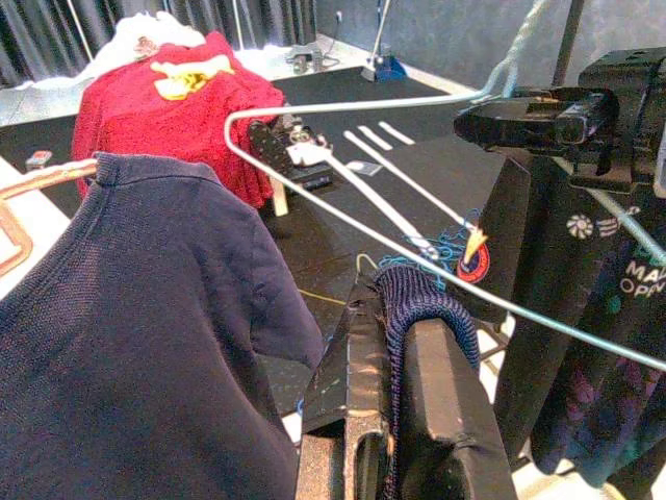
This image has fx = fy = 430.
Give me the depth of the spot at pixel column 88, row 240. 24.1 cm.
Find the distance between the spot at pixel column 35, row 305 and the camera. 21.8 cm.
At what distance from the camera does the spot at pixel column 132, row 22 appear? 144.6 cm.
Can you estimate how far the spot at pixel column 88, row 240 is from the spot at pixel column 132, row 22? 153.4 cm.
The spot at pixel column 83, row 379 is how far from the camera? 24.1 cm.
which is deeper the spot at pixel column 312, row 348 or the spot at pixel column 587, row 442 The spot at pixel column 587, row 442.
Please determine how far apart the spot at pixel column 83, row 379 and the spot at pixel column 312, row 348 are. 19.8 cm.
